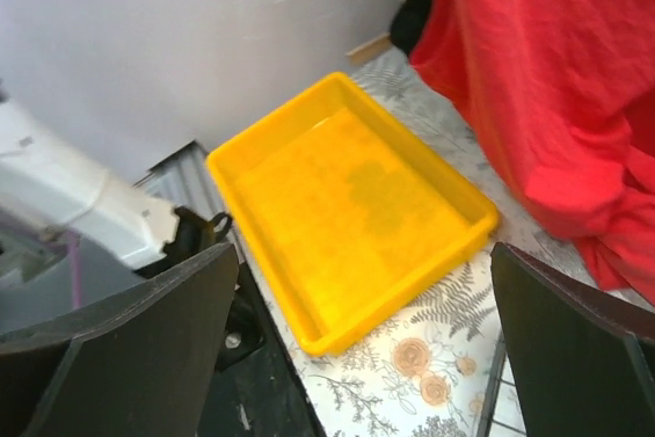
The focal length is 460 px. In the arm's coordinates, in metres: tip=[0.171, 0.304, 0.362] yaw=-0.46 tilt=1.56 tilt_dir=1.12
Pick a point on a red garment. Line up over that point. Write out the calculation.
Red garment: at (579, 39)
Spot straight below the gripper: (476, 435)
Offset right in the picture: about 0.142 m
Offset up in the picture: about 0.257 m
Picture right, in the arm's axes = (cos(yaw), sin(yaw)) = (cos(-0.46), sin(-0.46)) = (0.896, -0.444)
Picture up, in the arm's axes = (-sin(yaw), cos(yaw)) = (0.444, 0.896)
Move = offset right * picture right + offset up * picture up = 0.142 * (0.896, -0.444) + 0.257 * (0.444, 0.896) = (0.241, 0.167) m
Target = tip + move = (0.171, 0.304) + (0.241, 0.167) = (0.412, 0.471) m
Length of the move = sqrt(0.241^2 + 0.167^2) = 0.293 m
Lined up already (within 0.02 m)? 0.293 >= 0.02, so no
